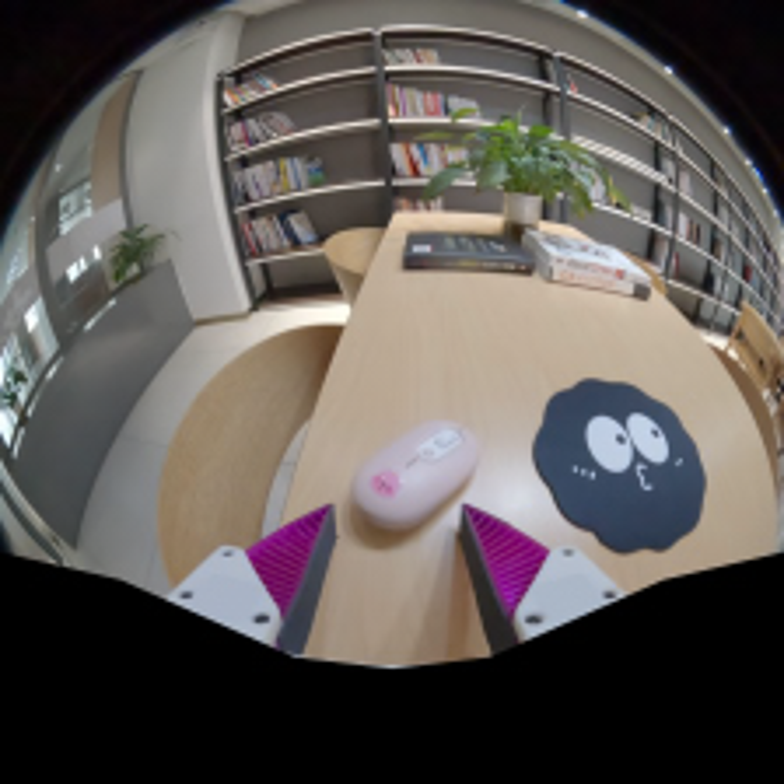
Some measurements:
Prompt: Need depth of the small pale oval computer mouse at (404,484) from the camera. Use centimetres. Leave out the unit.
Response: 18.7

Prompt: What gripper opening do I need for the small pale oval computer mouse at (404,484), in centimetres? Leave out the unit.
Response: 5.1

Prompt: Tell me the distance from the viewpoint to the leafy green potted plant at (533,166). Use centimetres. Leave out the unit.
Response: 43.6

